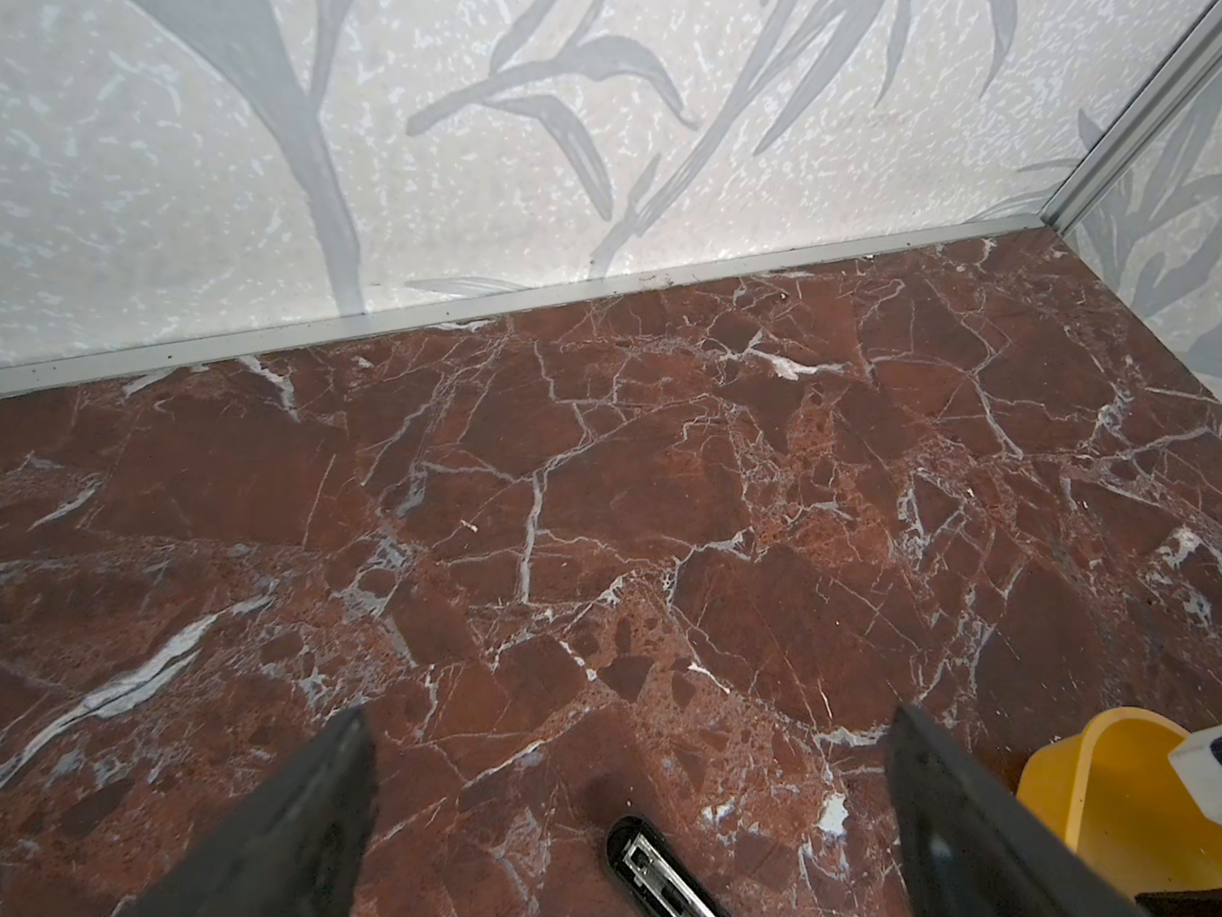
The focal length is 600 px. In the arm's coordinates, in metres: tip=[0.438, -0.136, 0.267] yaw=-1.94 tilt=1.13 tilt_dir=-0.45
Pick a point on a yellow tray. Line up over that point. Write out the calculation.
Yellow tray: pixel (1148, 840)
Spot straight below the gripper: (536, 851)
Gap right in the picture ≈ 0.350 m
Gap up in the picture ≈ 0.004 m
Picture right, in the arm's axes = (cos(yaw), sin(yaw)) = (cos(-1.94), sin(-1.94)) = (-0.361, -0.933)
Picture up, in the arm's axes = (-sin(yaw), cos(yaw)) = (0.933, -0.361)
Move = gap right × picture right + gap up × picture up = 0.350 × (-0.361, -0.933) + 0.004 × (0.933, -0.361) = (-0.123, -0.328) m
Target = tip + move = (0.438, -0.136) + (-0.123, -0.328) = (0.315, -0.464) m
Distance to move = √((-0.123)² + (-0.328)²) = 0.350 m
Lined up already (within 0.02 m)? 0.350 ≥ 0.02, so no
